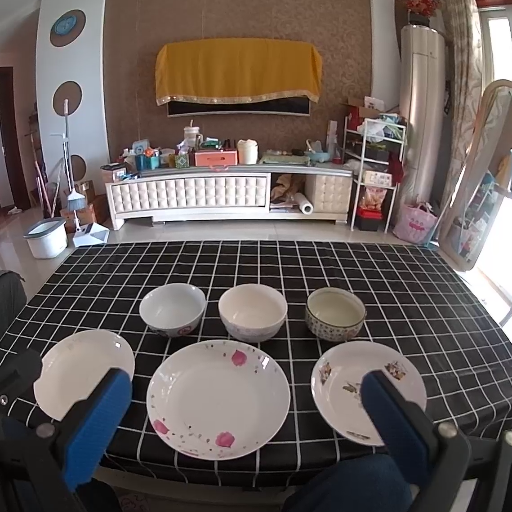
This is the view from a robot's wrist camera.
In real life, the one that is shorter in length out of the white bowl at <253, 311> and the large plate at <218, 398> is the white bowl.
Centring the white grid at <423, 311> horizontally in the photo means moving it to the left.
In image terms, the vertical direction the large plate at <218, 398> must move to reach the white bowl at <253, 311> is up.
